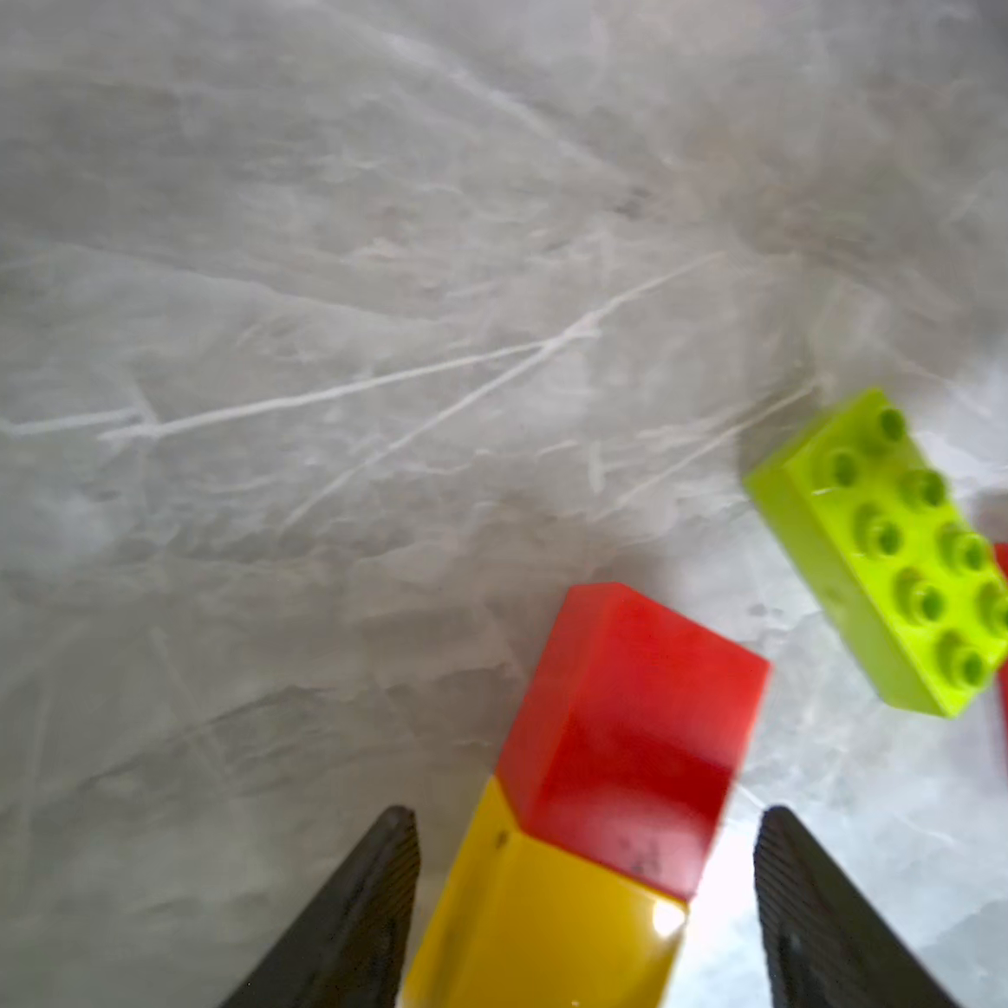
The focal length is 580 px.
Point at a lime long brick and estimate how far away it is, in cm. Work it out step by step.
Position in the image: (927, 612)
Edge pixels: (808, 429), (981, 689)
Apparent span = sqrt((981 - 808)^2 + (689 - 429)^2) = 312 px
Actual span: about 6.4 cm
Depth = focal length * actual span / apparent span = 580 * 6.4 / 312 = 11.9 cm
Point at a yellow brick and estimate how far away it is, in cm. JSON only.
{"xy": [546, 955], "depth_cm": 8.5}
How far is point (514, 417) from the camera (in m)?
0.127
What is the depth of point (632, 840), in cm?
9.0
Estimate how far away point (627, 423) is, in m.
0.134
